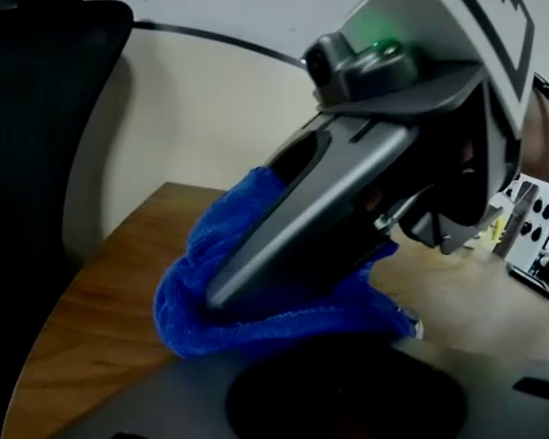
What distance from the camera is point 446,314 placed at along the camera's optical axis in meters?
0.16

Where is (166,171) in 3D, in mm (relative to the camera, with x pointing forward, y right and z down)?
(369, -203, -88)

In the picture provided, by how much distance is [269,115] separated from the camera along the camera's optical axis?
0.35 meters

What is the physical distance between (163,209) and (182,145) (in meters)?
0.14

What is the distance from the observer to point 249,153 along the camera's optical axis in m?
0.38

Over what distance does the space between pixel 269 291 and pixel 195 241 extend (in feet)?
0.18

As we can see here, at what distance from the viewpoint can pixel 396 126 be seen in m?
0.06

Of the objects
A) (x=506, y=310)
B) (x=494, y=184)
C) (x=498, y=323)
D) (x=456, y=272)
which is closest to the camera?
(x=494, y=184)

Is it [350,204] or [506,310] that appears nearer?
[350,204]

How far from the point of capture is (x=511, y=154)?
0.151 feet

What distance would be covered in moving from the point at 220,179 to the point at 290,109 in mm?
185

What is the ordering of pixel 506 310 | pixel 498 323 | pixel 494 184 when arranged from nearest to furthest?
1. pixel 494 184
2. pixel 498 323
3. pixel 506 310

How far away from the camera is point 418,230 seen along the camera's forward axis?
9.8cm

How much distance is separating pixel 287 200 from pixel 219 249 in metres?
0.05

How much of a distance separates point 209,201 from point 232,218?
0.23m

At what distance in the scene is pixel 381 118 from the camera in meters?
0.06

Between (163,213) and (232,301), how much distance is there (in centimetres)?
22.0

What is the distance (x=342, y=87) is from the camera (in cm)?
8.9

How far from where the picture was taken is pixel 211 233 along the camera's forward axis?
11.5cm

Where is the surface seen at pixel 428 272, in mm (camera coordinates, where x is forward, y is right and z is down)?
(247, 242, 87)

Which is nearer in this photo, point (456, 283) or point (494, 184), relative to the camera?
point (494, 184)

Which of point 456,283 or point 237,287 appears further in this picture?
point 456,283

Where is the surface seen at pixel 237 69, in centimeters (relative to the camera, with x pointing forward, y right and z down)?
(31.3, -7.8, -26.0)
